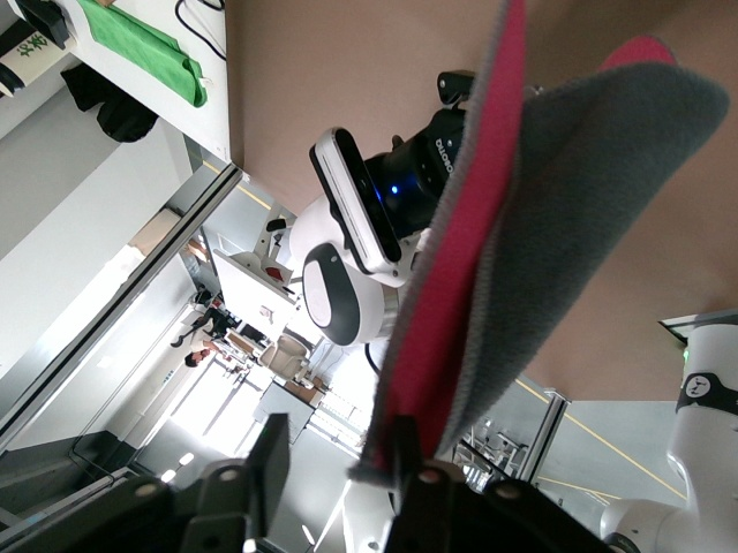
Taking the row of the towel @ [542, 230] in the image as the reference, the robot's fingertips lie below it.
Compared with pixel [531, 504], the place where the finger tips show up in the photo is higher.
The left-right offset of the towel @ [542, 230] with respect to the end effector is 7 cm to the right.
